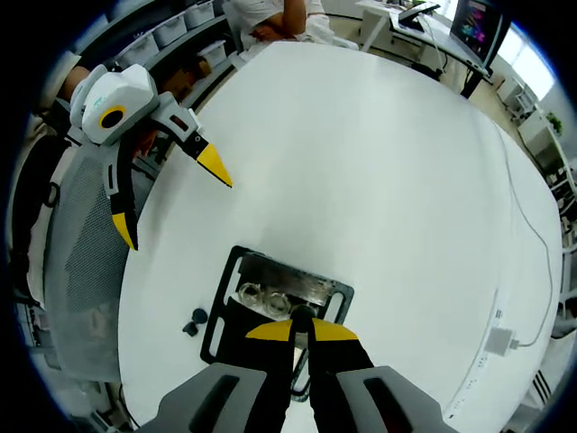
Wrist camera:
Prompt: What is the depth value of the spot at pixel <297, 371>, in cm? Tell me briefly.
Response: Depth: 16.1 centimetres.

Prompt: I'd like to know the distance between the spot at pixel <266, 181> and the spot at pixel <315, 131>. (in cm) Tell me briefly.
Response: About 9.8 centimetres.

Prompt: Between the spot at pixel <141, 260> and the spot at pixel <251, 132>, how far is it, in cm? Tell me briefly.
Response: Around 24.9 centimetres, point to point.

